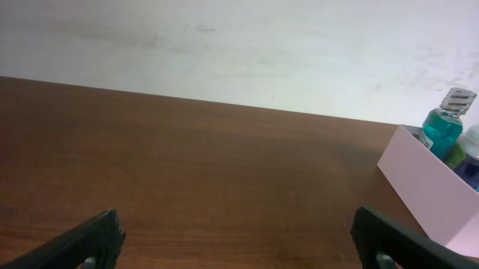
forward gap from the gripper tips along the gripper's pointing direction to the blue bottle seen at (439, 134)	26.4 centimetres
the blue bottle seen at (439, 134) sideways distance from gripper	30.8 centimetres to the right
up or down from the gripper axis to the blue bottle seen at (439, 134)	down
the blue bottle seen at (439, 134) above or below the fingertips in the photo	above
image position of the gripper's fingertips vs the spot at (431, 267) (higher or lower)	higher
